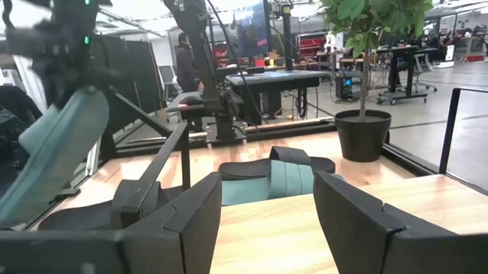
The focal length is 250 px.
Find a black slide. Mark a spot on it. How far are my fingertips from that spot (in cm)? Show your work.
Where the fingertips would meet: at (268, 180), depth ≈ 10.9 cm
Black slide: at (248, 170), depth ≈ 50.7 cm
Ahead = object depth - fingertip depth = 50.7 - 10.9 = 39.8 cm
Right of the fingertips ≈ -0.3 cm
Down from the fingertips ≈ 4.7 cm
Total distance = √(ahead² + right² + down²) = √(39.8² + (-0.3)² + 4.7²) = 40.1 cm
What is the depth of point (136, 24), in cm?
395.9
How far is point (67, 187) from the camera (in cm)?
57.8
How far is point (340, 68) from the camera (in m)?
4.360
